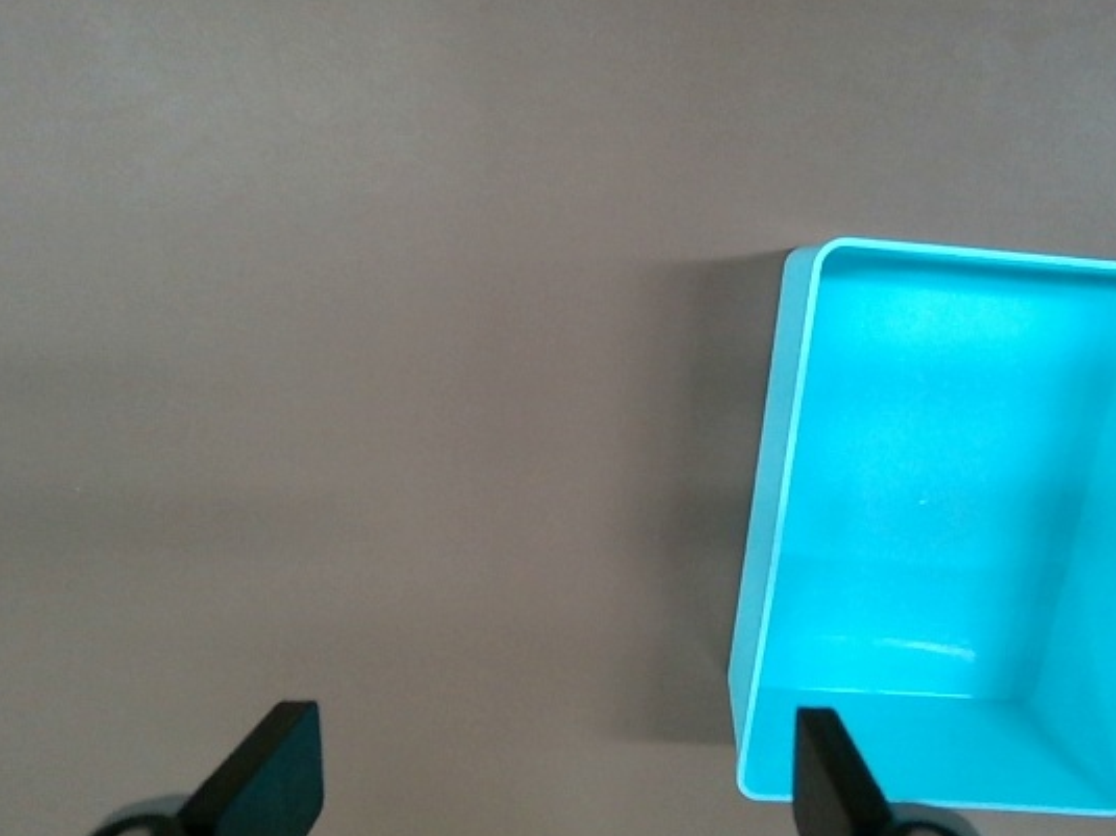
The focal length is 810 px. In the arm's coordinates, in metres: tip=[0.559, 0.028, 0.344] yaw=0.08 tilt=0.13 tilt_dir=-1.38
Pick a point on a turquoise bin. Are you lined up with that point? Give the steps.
Turquoise bin: at (1004, 436)
Where the gripper would land: (586, 388)
Offset right in the image ≈ 0.268 m
Offset up in the image ≈ -0.038 m
Image right, in the arm's axes = (cos(yaw), sin(yaw)) = (cos(0.08), sin(0.08)) = (0.997, 0.080)
Image up, in the arm's axes = (-sin(yaw), cos(yaw)) = (-0.080, 0.997)
Move = offset right * image right + offset up * image up = 0.268 * (0.997, 0.080) + (-0.038) * (-0.080, 0.997) = (0.270, -0.016) m
Target = tip + move = (0.559, 0.028) + (0.270, -0.016) = (0.829, 0.012) m
Length of the move = sqrt(0.270^2 + (-0.016)^2) = 0.270 m
Lined up (within 0.02 m)? 0.270 >= 0.02, so no
